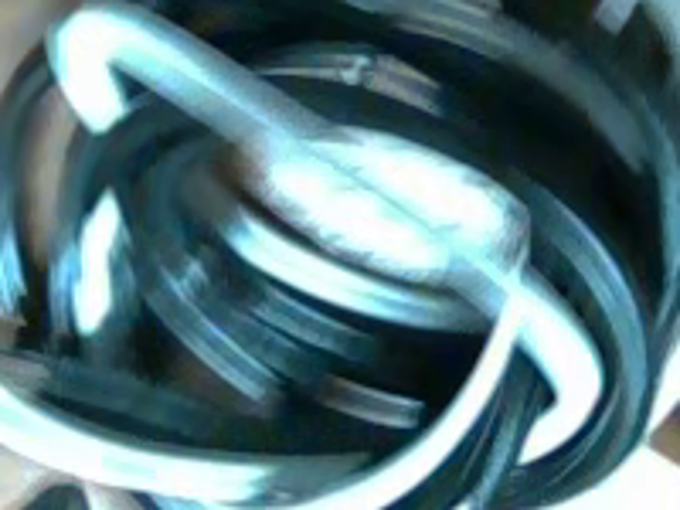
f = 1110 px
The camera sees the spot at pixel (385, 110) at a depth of 10.9 centimeters.
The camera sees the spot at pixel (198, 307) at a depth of 12.3 centimeters.
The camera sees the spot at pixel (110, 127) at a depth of 12.0 centimeters.
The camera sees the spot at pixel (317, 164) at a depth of 11.2 centimeters.
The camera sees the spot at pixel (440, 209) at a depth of 11.0 centimeters.
